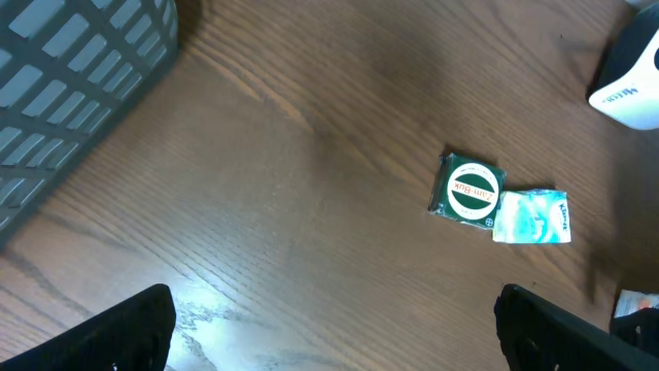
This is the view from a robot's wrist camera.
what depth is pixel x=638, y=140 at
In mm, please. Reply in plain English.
From the viewpoint of this photo, pixel x=638, y=140 is 396 millimeters away.
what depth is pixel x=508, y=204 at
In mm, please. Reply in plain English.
From the viewpoint of this photo, pixel x=508, y=204 is 334 millimeters away.
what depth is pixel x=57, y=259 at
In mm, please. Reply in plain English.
From the viewpoint of this photo, pixel x=57, y=259 is 297 millimeters away.
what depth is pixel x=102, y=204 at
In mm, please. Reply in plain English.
From the viewpoint of this photo, pixel x=102, y=204 is 307 millimeters away.
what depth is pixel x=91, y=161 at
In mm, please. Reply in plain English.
From the viewpoint of this photo, pixel x=91, y=161 is 308 millimeters away.
